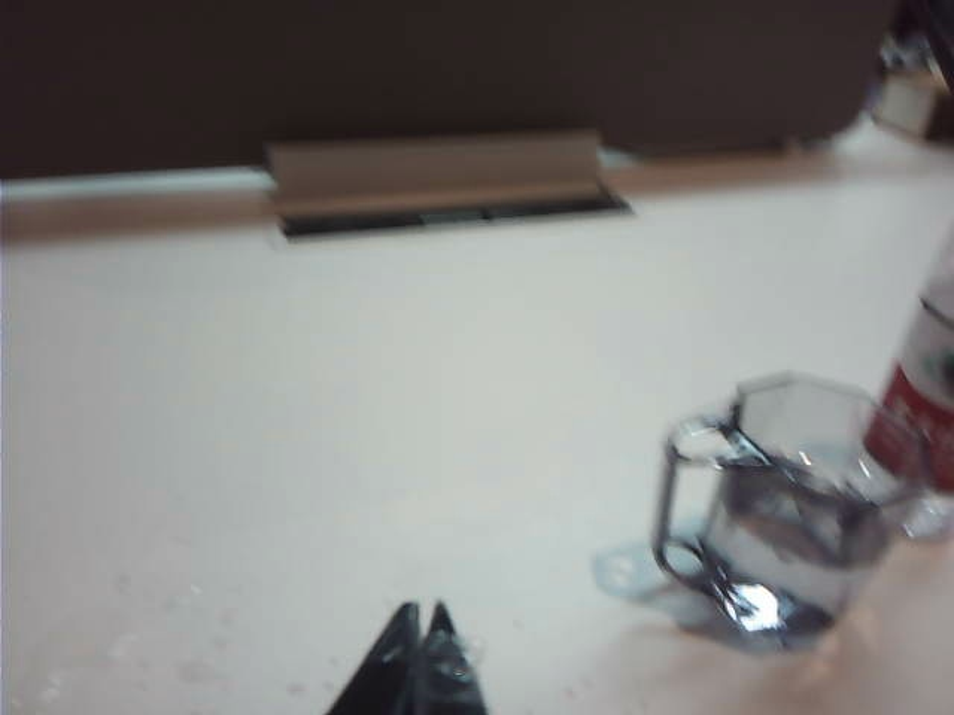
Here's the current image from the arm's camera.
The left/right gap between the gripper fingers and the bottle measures 23.0 cm to the right.
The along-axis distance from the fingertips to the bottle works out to 23.9 cm.
